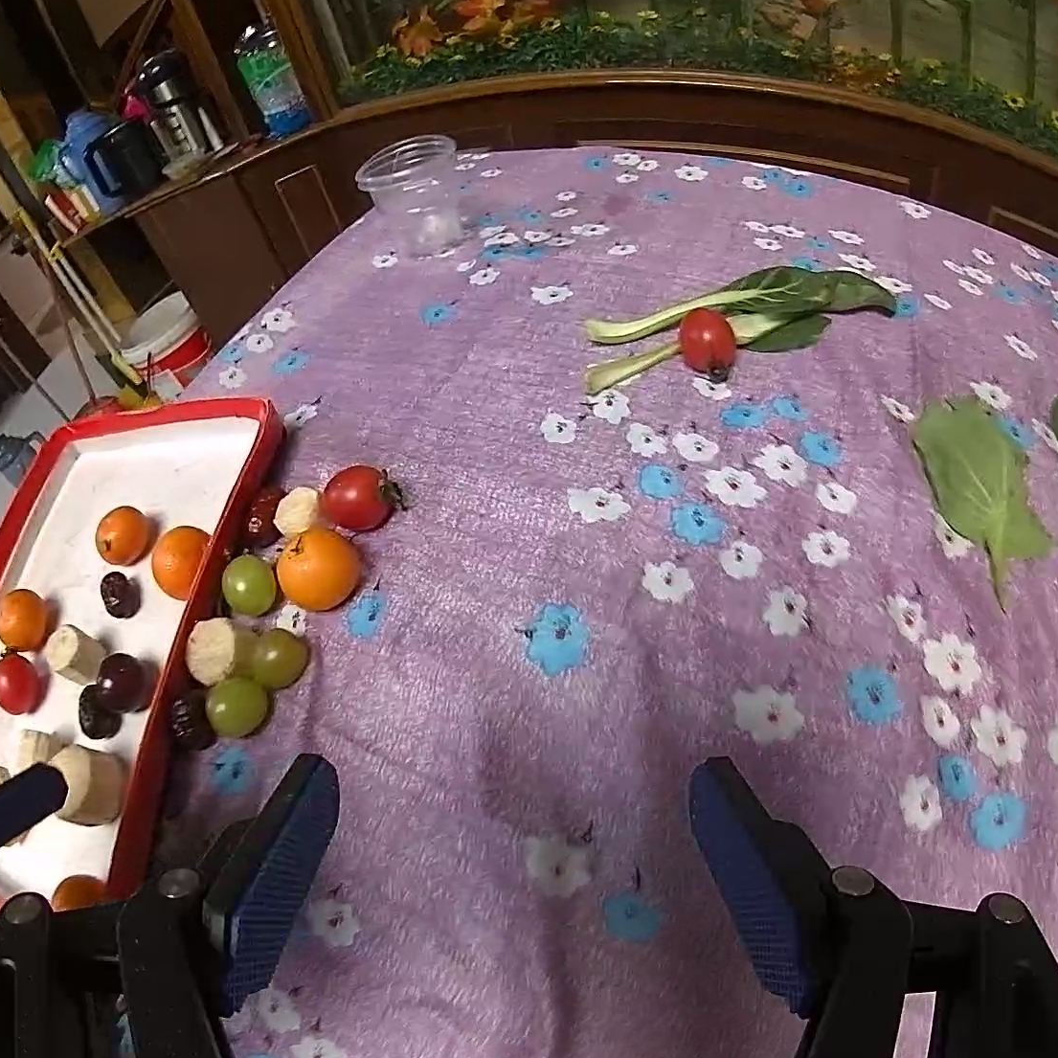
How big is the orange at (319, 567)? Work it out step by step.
True size ~ 3.5 cm
Endpoints: (295, 602), (342, 536)
Size in pixels = sqrt((342 - 295)**2 + (602 - 536)**2) = 81 px
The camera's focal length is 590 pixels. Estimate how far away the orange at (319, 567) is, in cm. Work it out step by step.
Depth = focal length * true size / size in pixels = 590 * 3.5 / 81 = 25.5 cm
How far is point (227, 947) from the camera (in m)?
0.065
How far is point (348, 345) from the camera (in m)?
0.353
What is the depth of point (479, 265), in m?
0.370
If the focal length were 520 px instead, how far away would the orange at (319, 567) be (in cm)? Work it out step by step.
Depth = focal length * true size / size in pixels = 520 * 3.5 / 81 = 22.5 cm
